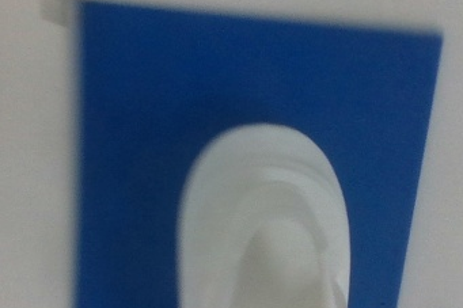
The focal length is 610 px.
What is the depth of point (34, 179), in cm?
18.2
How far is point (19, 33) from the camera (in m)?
0.176
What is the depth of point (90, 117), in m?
0.179
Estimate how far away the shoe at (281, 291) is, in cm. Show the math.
Real span ≈ 5.2 cm
Edge pixels: (179, 291), (348, 291)
Span in the image = 348 − 179 = 169 px
Distance = focal length × real span / span in the image = 610 × 5.2 / 169 = 18.8 cm
